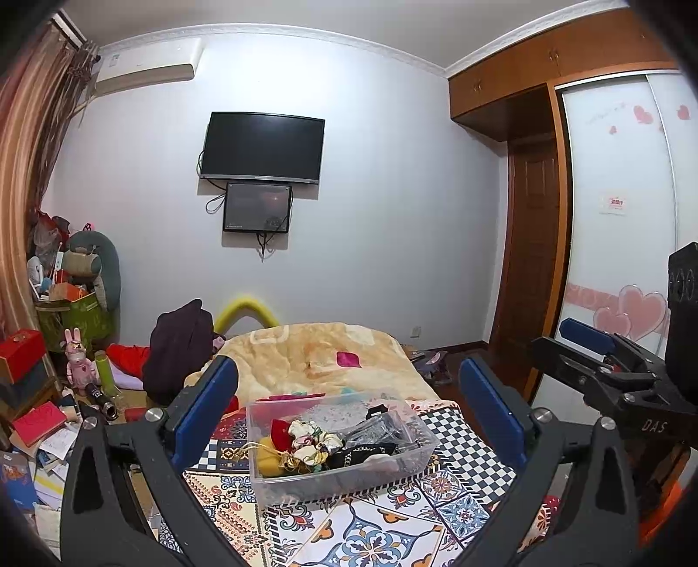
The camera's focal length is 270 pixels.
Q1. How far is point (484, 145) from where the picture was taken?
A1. About 2.01 m.

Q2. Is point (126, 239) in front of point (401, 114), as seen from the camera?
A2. Yep.

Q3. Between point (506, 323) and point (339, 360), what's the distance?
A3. About 1.92 m.

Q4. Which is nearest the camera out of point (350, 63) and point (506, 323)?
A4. Point (350, 63).

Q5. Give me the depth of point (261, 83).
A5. About 1.35 m.

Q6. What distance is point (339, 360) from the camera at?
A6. About 0.90 m.

